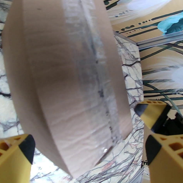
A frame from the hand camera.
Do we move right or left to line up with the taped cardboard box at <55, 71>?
Left
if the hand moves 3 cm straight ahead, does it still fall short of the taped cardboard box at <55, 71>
Yes
